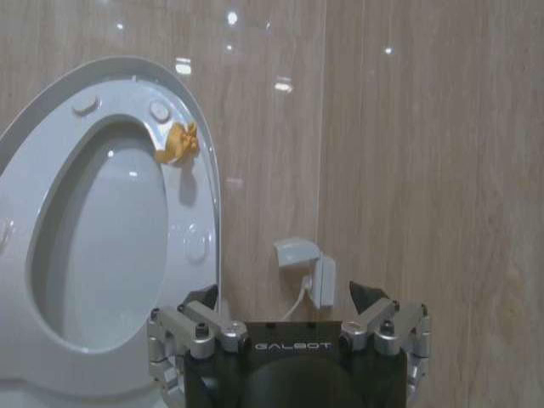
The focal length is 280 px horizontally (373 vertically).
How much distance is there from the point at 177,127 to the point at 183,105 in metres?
0.07

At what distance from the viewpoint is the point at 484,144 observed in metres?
0.34

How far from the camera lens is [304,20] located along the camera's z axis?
0.87 meters

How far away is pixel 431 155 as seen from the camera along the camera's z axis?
0.44 meters

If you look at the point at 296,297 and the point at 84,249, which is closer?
the point at 84,249

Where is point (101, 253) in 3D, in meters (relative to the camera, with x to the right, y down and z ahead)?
(-0.309, 0.060, 0.485)

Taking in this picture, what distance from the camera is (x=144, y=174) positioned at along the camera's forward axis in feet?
1.69

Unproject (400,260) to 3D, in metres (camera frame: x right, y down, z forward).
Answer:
(0.226, 0.070, 0.496)

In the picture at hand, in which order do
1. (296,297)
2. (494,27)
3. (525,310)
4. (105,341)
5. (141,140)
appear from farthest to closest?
1. (296,297)
2. (141,140)
3. (105,341)
4. (494,27)
5. (525,310)

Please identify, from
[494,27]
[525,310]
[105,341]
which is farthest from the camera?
[105,341]

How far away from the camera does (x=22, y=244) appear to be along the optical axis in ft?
1.34

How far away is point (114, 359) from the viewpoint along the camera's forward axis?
1.239ft

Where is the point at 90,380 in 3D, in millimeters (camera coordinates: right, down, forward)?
(-253, 176, 373)

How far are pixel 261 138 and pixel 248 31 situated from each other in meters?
0.25

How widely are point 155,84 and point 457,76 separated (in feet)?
1.71

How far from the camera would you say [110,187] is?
502 millimetres

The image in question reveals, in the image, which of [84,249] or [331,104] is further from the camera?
[331,104]

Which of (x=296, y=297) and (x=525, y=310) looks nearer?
(x=525, y=310)

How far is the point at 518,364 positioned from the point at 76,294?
0.61m

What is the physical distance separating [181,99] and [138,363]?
354 mm

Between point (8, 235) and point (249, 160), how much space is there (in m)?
0.53

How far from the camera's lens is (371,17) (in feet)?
2.23

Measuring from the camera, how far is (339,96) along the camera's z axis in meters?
0.83
